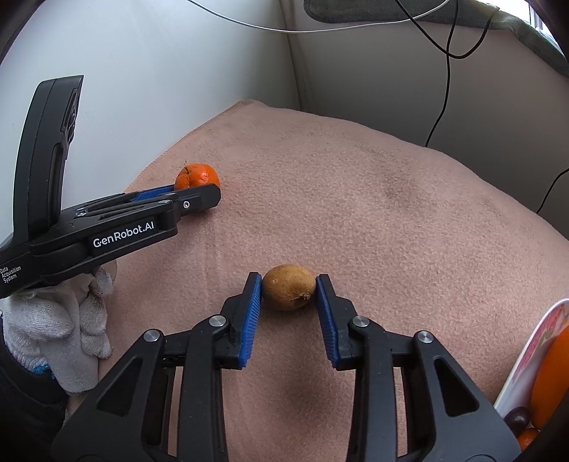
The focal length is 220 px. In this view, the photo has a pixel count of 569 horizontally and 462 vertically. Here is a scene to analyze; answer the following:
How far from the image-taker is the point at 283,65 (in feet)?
1.038

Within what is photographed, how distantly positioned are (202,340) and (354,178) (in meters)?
0.152

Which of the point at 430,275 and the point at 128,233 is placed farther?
the point at 430,275

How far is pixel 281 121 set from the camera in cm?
23.6

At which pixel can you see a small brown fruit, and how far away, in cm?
[289,287], 10.6 cm

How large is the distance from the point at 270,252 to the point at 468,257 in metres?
0.139

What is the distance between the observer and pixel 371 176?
16.6cm

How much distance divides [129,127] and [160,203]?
17.2cm

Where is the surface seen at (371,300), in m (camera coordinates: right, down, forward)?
(0.048, 0.043, 0.113)

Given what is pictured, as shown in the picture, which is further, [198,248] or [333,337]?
[198,248]

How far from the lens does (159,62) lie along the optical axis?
0.545 feet

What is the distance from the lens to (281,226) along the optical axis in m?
0.153

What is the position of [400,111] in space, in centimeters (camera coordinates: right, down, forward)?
(17.6, -17.4, 27.1)

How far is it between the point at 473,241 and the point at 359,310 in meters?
0.100

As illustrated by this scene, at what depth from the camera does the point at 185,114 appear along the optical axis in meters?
0.234

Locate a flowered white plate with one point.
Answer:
[526, 359]

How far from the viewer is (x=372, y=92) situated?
28.0 cm

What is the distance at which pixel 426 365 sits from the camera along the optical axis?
47 mm

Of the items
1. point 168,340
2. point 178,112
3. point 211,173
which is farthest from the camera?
point 178,112
